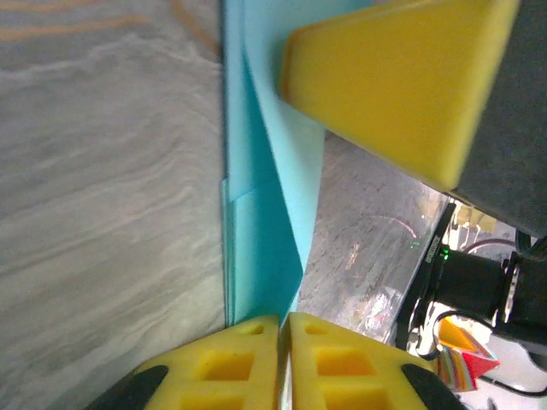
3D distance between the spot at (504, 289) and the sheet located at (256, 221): 333 millimetres.
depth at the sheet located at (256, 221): 81 millimetres.
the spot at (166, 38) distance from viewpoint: 55 millimetres.
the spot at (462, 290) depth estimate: 333 millimetres.
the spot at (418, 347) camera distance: 334 millimetres.
